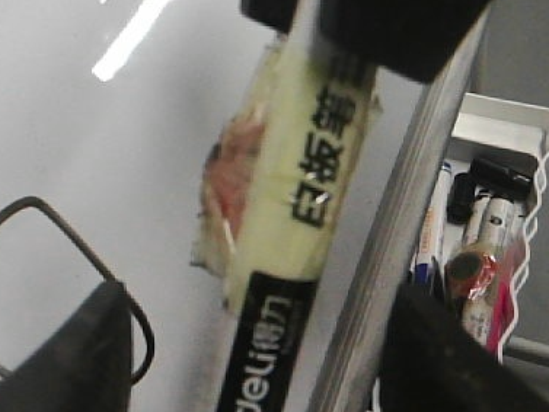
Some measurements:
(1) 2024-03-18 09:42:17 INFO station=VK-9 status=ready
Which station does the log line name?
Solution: VK-9
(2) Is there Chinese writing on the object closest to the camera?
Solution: Yes, there is.
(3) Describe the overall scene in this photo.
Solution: A whiteboard marker with a pale label is held up close to the camera, in front of a glossy white surface with a metal edge. To the right, a white tray with a wavy rim holds more markers and other small items. A dark, bent cable or wire shows on the left.
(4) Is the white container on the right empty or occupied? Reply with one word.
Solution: Occupied
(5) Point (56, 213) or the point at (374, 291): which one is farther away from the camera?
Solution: the point at (374, 291)
